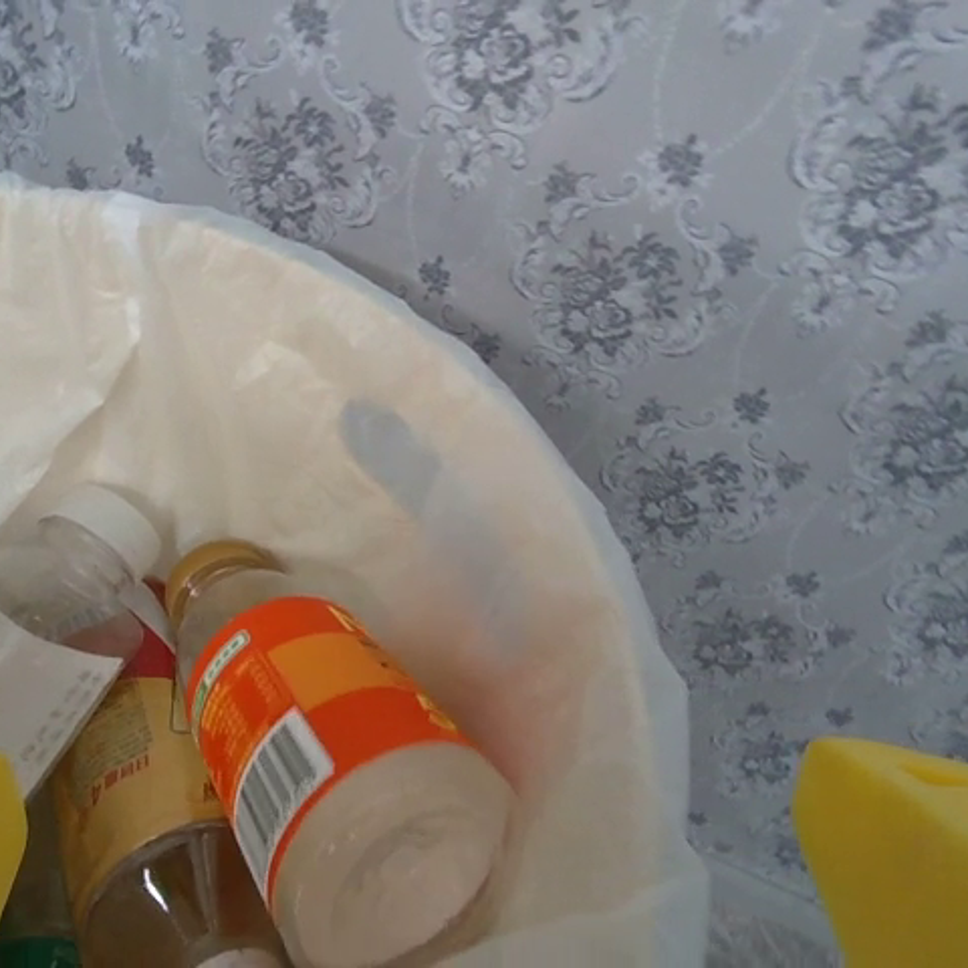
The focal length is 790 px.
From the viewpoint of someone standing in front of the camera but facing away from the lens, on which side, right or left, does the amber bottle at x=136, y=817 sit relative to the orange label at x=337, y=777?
left

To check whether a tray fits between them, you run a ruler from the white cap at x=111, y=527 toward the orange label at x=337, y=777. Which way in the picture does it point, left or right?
right

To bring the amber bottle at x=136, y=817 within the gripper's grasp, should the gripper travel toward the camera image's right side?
no

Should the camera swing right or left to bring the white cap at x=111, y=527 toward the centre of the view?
left

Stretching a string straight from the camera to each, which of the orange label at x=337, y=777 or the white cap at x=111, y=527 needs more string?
the white cap

